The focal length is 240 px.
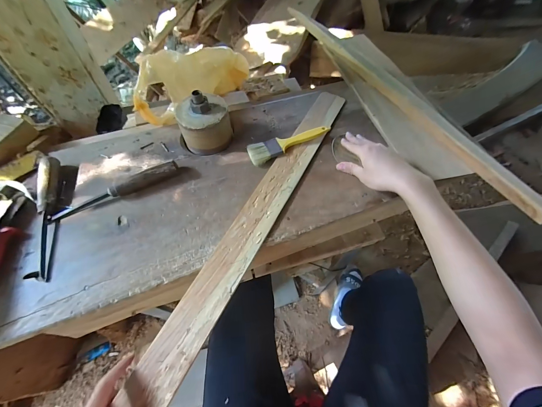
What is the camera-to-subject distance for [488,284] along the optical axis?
318 millimetres

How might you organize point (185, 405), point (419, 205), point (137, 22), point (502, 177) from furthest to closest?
point (137, 22)
point (185, 405)
point (502, 177)
point (419, 205)

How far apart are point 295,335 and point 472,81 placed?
1971 millimetres

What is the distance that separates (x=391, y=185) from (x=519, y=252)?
46.09 inches

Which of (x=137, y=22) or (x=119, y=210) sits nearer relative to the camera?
(x=119, y=210)

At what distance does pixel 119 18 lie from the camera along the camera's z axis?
5.091ft

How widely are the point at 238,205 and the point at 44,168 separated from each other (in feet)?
1.201

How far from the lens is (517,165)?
4.430 ft

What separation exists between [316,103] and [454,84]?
1686mm

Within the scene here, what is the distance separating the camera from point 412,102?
0.543m

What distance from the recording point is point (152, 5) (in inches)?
63.61

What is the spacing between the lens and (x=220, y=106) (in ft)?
1.554

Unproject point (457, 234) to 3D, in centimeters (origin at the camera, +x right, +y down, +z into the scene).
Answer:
(26.4, 4.4, 34.6)

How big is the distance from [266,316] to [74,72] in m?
0.765

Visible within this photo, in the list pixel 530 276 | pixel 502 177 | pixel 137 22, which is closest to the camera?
pixel 502 177

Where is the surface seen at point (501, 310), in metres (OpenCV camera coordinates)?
(0.289, 0.134, 0.306)

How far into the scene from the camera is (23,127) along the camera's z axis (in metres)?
0.504

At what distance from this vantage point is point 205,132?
457mm

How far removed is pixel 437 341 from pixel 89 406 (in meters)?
1.114

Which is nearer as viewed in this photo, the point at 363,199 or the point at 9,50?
the point at 363,199

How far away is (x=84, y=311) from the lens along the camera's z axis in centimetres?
36.1

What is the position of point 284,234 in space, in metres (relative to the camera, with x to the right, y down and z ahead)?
(0.024, 0.053, 0.421)

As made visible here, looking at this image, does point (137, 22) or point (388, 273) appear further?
point (137, 22)
